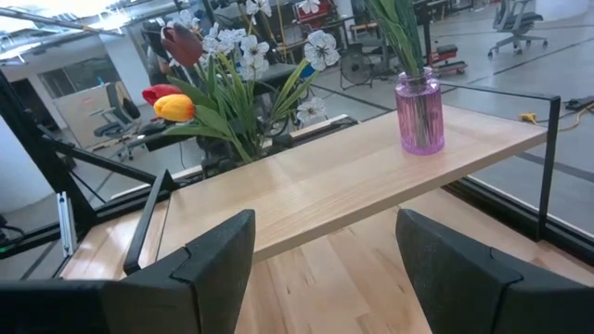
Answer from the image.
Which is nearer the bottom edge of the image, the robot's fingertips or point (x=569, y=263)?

Point (x=569, y=263) is closer to the bottom edge than the robot's fingertips.

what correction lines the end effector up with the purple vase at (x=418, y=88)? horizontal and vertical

11.0 cm right and 2.5 cm up should do it.

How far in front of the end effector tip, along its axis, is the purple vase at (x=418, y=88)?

Close to 21.4 cm.

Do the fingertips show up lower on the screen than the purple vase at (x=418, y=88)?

Yes.

